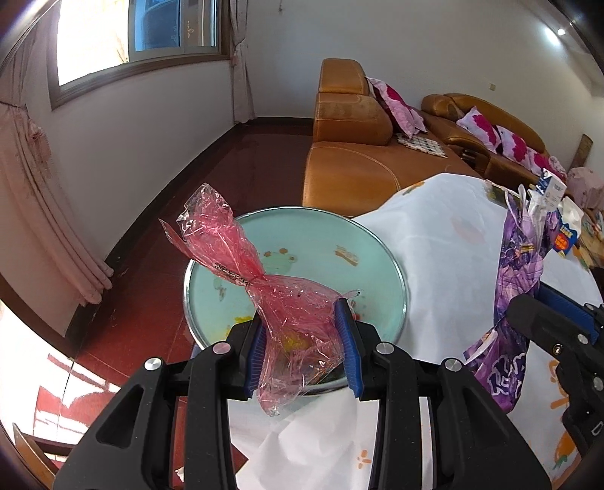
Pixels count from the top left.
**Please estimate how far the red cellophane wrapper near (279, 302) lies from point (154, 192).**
Approx. 1.4 m.

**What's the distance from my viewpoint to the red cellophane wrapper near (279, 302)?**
Approx. 0.1 m.

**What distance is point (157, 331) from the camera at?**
Approx. 0.7 m.

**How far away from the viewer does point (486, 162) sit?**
Approx. 1.5 m.

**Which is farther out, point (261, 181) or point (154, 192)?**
Point (261, 181).

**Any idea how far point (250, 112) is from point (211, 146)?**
Approx. 0.7 m.

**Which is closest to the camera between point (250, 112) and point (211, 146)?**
Point (211, 146).

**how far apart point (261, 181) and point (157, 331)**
Approx. 1.2 m.

